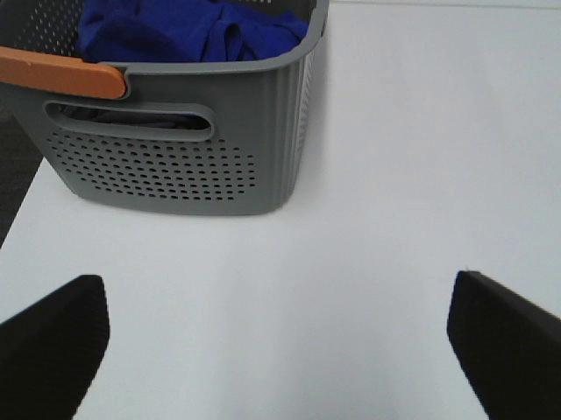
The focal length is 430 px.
**Is the grey basket at (175, 166) on the gripper's line, within 50 millimetres? (yes/no)**
no

